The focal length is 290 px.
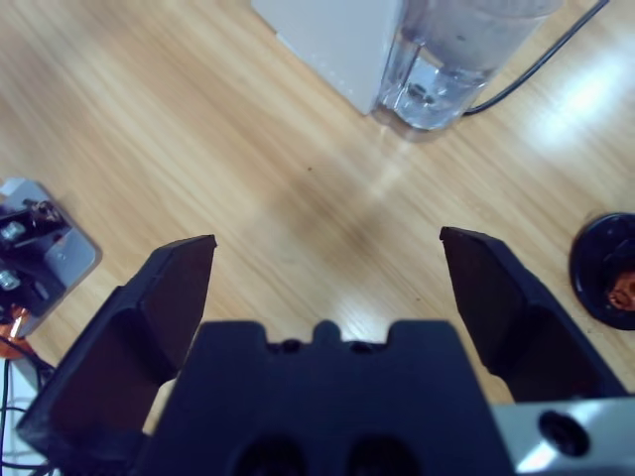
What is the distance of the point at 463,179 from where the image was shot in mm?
285

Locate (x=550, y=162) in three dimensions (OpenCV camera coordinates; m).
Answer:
(0.220, -0.088, 0.287)

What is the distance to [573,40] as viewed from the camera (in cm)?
29.8

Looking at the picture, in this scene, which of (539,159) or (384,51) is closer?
(384,51)

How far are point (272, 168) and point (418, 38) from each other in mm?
158

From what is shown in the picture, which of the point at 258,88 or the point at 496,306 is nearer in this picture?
the point at 496,306

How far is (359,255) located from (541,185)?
0.623 ft

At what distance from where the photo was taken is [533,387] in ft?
0.24

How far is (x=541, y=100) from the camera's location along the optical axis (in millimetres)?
292

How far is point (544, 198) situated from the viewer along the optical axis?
0.930 feet

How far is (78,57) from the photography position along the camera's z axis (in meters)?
0.29

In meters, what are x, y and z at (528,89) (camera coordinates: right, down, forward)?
(0.204, -0.164, 0.293)

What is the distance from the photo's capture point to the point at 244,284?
0.900 feet

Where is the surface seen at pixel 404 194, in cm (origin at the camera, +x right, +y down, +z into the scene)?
(7.5, -5.5, 28.3)

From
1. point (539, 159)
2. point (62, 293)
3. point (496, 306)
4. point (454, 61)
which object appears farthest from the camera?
point (539, 159)

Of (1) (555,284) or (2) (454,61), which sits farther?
(1) (555,284)

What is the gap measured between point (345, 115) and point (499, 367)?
26.7 centimetres

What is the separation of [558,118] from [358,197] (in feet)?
0.71

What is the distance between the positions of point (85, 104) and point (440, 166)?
358 mm

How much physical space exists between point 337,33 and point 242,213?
0.17m

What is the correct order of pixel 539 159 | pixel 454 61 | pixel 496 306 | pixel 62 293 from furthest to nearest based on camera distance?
pixel 539 159 > pixel 62 293 > pixel 454 61 > pixel 496 306

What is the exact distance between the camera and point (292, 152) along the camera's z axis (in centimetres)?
28.6

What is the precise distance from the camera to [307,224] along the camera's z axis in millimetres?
280
